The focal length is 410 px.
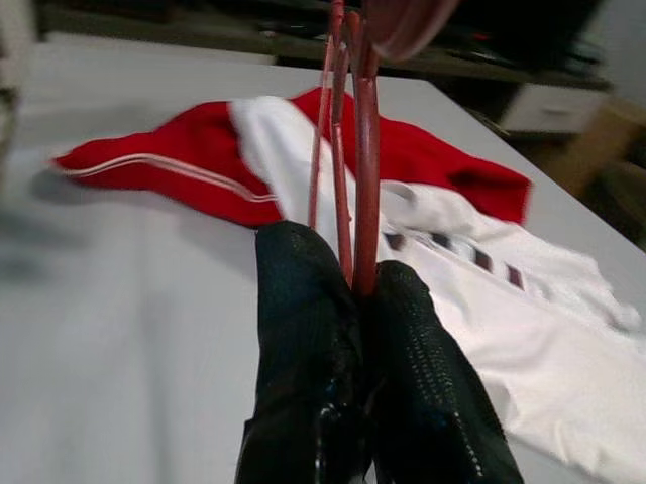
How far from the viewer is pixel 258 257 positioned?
8.2 centimetres

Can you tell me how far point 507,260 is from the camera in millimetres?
395

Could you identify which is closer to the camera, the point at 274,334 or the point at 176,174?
the point at 274,334

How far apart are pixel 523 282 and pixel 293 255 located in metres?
0.364

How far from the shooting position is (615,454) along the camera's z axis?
0.285 metres

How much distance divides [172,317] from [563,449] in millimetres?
282

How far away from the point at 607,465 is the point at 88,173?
1.468 ft

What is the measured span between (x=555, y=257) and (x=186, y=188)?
38.2cm

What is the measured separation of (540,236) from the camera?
1.556ft

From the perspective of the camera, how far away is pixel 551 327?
35.3cm

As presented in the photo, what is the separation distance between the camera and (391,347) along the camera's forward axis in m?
0.066

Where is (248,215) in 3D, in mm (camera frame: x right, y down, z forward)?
(-63, -21, 359)

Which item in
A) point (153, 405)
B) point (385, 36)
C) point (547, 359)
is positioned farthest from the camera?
point (547, 359)

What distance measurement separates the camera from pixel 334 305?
6.7 centimetres

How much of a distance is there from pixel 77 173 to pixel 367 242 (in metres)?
0.346

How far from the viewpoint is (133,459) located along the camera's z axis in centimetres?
21.7

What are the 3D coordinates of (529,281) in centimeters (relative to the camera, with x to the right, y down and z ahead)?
(19.7, 4.0, 38.7)

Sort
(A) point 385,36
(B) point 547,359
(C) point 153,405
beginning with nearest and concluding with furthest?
(A) point 385,36, (C) point 153,405, (B) point 547,359

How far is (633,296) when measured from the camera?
1.454ft

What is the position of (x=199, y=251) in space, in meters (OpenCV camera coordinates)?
(-0.098, 0.010, 0.332)

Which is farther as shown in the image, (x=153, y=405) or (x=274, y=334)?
(x=153, y=405)

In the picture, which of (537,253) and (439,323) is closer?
(439,323)

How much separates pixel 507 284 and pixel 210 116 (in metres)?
0.310
